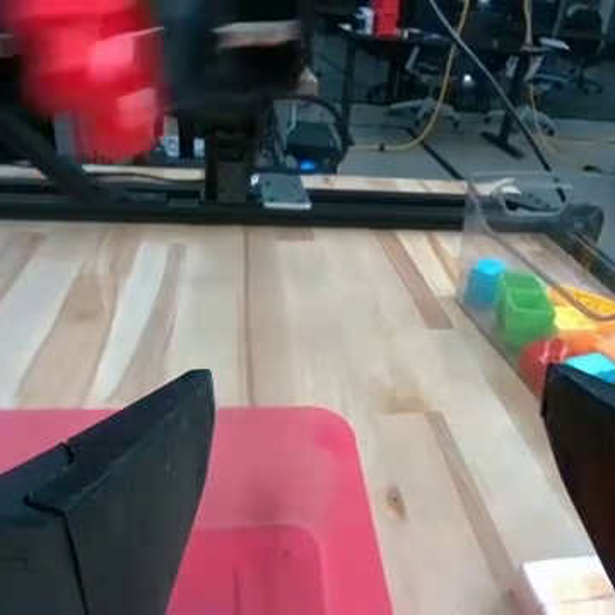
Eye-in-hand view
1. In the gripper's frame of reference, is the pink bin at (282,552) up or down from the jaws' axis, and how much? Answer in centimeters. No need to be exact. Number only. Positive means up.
-15
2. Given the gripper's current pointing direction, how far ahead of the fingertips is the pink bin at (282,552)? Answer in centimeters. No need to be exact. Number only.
11
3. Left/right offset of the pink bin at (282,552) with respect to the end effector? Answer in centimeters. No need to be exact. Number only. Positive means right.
-4
